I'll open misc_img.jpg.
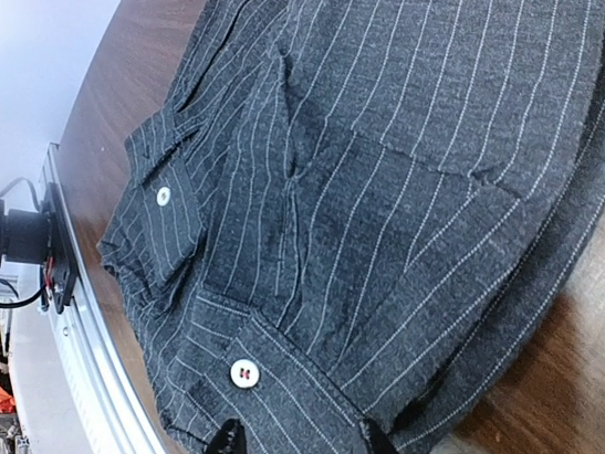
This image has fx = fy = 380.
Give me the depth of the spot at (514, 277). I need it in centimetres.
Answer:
The camera sees the spot at (514, 277) at a depth of 9.2 cm.
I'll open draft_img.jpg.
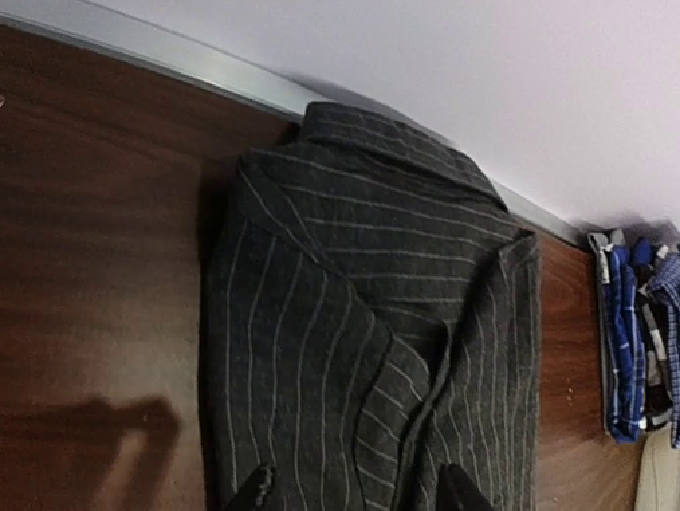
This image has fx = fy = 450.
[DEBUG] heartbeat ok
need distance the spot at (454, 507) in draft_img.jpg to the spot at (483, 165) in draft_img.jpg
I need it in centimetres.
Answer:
A string stretched from the spot at (454, 507) in draft_img.jpg to the spot at (483, 165) in draft_img.jpg would measure 29.7 cm.
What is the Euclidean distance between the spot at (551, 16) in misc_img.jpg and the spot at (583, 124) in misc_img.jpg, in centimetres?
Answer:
The 3D distance between the spot at (551, 16) in misc_img.jpg and the spot at (583, 124) in misc_img.jpg comes to 4.1 cm.
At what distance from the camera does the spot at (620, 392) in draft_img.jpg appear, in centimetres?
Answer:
In camera coordinates, the spot at (620, 392) in draft_img.jpg has a depth of 39.8 cm.
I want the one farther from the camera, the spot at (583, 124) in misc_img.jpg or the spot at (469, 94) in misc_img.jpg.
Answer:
Measured from the camera, the farther of the spot at (583, 124) in misc_img.jpg and the spot at (469, 94) in misc_img.jpg is the spot at (469, 94) in misc_img.jpg.
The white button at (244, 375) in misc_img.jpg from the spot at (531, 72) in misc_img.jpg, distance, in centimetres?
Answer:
Between the white button at (244, 375) in misc_img.jpg and the spot at (531, 72) in misc_img.jpg, the distance is 14.5 cm.
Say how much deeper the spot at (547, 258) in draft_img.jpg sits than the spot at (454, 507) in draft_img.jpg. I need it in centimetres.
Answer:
Relative to the camera, the spot at (547, 258) in draft_img.jpg is deeper than the spot at (454, 507) in draft_img.jpg by 29.8 cm.
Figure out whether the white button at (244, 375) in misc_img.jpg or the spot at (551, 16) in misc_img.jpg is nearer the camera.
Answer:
The spot at (551, 16) in misc_img.jpg and the white button at (244, 375) in misc_img.jpg differ in depth, and the closer of them is the spot at (551, 16) in misc_img.jpg.
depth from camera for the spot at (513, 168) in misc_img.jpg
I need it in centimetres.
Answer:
The depth of the spot at (513, 168) in misc_img.jpg is 9.3 cm.
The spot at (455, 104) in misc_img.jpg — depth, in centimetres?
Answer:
The distance between the lens and the spot at (455, 104) in misc_img.jpg is 11.2 cm.
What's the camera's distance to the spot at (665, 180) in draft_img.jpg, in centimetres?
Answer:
The range from the camera to the spot at (665, 180) in draft_img.jpg is 33.4 cm.
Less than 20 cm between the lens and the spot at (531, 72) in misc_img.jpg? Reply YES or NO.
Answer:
YES
